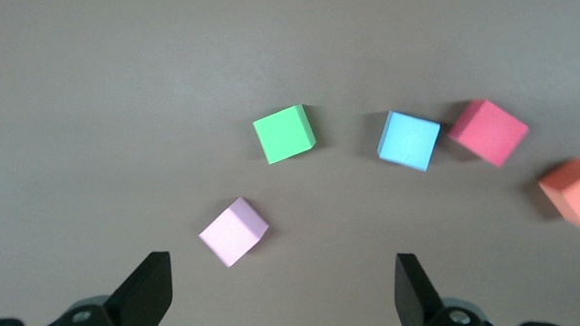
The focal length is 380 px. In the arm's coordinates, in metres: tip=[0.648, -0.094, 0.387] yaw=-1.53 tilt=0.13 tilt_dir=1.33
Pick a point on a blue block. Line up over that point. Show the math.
Blue block: pixel (409, 136)
Going straight down, the gripper lands at: (335, 160)
Error right in the picture ≈ 0.098 m
Error up in the picture ≈ 0.036 m
Picture right, in the arm's axes = (cos(yaw), sin(yaw)) = (cos(-1.53), sin(-1.53)) = (0.041, -0.999)
Picture up, in the arm's axes = (-sin(yaw), cos(yaw)) = (0.999, 0.041)
Move = error right × picture right + error up × picture up = 0.098 × (0.041, -0.999) + 0.036 × (0.999, 0.041) = (0.040, -0.096) m
Goal = tip + move = (0.648, -0.094) + (0.040, -0.096) = (0.688, -0.190) m
Length of the move = √(0.040² + (-0.096)²) = 0.104 m
Lined up before the move (within 0.02 m)? 0.104 ≥ 0.02, so no
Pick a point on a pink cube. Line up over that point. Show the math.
Pink cube: pixel (239, 228)
Going straight down, the gripper lands at: (335, 160)
Error right in the picture ≈ -0.129 m
Error up in the picture ≈ -0.086 m
Picture right, in the arm's axes = (cos(yaw), sin(yaw)) = (cos(-1.53), sin(-1.53)) = (0.041, -0.999)
Picture up, in the arm's axes = (-sin(yaw), cos(yaw)) = (0.999, 0.041)
Move = error right × picture right + error up × picture up = -0.129 × (0.041, -0.999) + (-0.086) × (0.999, 0.041) = (-0.091, 0.125) m
Goal = tip + move = (0.648, -0.094) + (-0.091, 0.125) = (0.557, 0.031) m
Length of the move = √((-0.091)² + 0.125²) = 0.155 m
Lined up before the move (within 0.02 m)? 0.155 ≥ 0.02, so no
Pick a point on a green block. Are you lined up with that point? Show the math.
Green block: pixel (285, 133)
Going straight down, the gripper lands at: (335, 160)
Error right in the picture ≈ -0.060 m
Error up in the picture ≈ 0.043 m
Picture right, in the arm's axes = (cos(yaw), sin(yaw)) = (cos(-1.53), sin(-1.53)) = (0.041, -0.999)
Picture up, in the arm's axes = (-sin(yaw), cos(yaw)) = (0.999, 0.041)
Move = error right × picture right + error up × picture up = -0.060 × (0.041, -0.999) + 0.043 × (0.999, 0.041) = (0.040, 0.062) m
Goal = tip + move = (0.648, -0.094) + (0.040, 0.062) = (0.688, -0.032) m
Length of the move = √(0.040² + 0.062²) = 0.074 m
Lined up (within 0.02 m)? 0.074 ≥ 0.02, so no
